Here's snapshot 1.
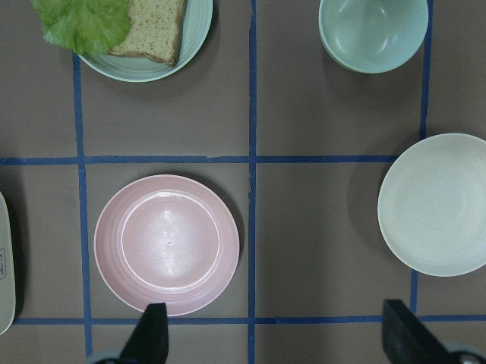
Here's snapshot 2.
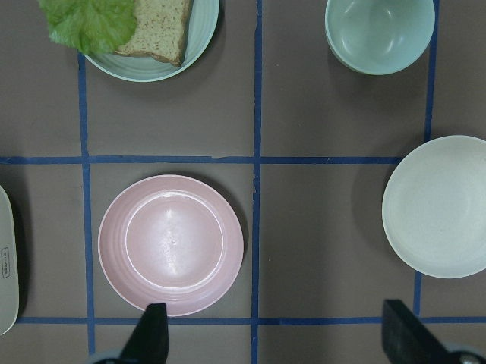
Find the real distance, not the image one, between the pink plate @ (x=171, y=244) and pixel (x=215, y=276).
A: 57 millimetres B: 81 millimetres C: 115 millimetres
B
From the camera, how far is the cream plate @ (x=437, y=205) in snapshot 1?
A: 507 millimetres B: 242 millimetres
A
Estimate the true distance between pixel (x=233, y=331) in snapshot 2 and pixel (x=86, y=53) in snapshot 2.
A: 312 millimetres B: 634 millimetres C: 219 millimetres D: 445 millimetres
D
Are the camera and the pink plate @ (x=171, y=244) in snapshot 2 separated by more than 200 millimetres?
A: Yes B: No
A
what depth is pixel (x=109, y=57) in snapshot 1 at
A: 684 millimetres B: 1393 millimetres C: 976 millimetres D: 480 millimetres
D
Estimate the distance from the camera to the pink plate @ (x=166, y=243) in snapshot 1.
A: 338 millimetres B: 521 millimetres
B
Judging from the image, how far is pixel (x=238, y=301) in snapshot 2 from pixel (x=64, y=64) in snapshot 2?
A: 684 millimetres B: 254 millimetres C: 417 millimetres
C
